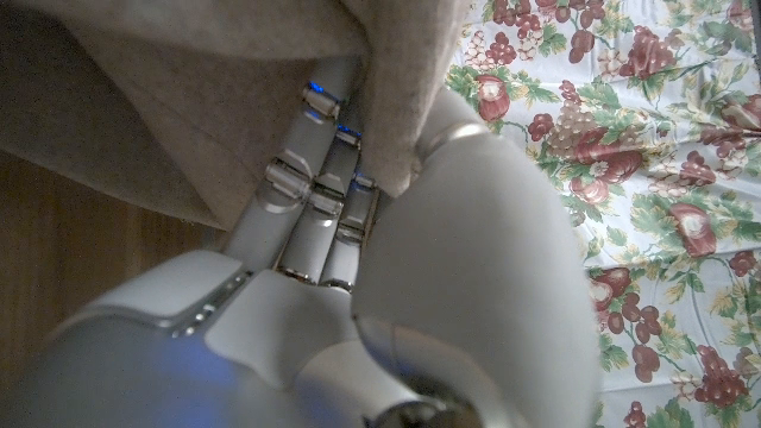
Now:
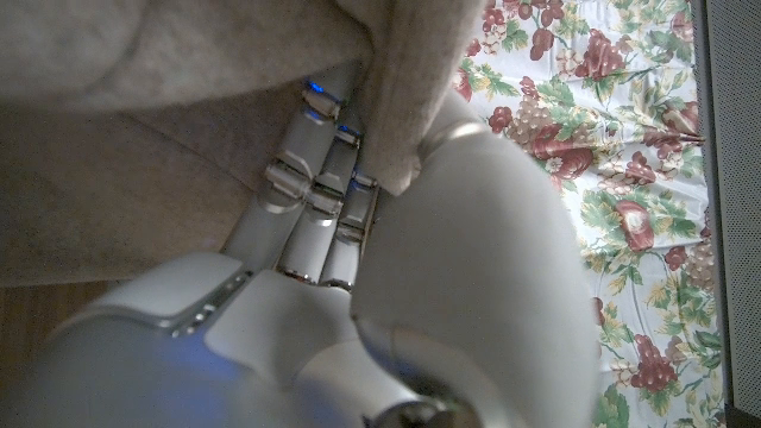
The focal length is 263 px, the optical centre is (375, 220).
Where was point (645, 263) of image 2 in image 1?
[706, 269]
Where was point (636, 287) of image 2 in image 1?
[697, 294]
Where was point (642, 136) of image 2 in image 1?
[699, 134]
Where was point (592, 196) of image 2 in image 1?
[643, 200]
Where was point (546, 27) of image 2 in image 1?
[586, 29]
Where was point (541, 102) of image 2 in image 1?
[584, 107]
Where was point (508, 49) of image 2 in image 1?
[545, 54]
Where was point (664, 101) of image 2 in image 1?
[722, 96]
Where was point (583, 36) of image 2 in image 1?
[627, 34]
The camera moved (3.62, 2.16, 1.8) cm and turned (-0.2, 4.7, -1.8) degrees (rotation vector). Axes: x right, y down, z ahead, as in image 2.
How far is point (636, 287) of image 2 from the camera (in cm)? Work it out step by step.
Same point in image 1: (697, 294)
Lens distortion: small
Without the rotation = (697, 294) rotated by (0.2, -4.7, 1.8) degrees = (645, 295)
Disparity in x = 645 − 636 = 9 px, too small to triangulate
Depth ≈ 49.8 cm
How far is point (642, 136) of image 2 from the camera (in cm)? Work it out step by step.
Same point in image 1: (699, 134)
Lens distortion: small
Without the rotation = (699, 134) rotated by (0.2, -4.7, 1.8) degrees = (652, 150)
Disparity in y = 150 − 136 = 14 px
Pixels from centre = 150 − 220 = -70 px
Depth = (focal length × move down − pixels from centre × move ahead) / disparity = (263 × 2.16 − (-70) × 1.8) / 14 = (568.08 − (-126)) / 14 = 694.08 / 14 = 49.6 cm
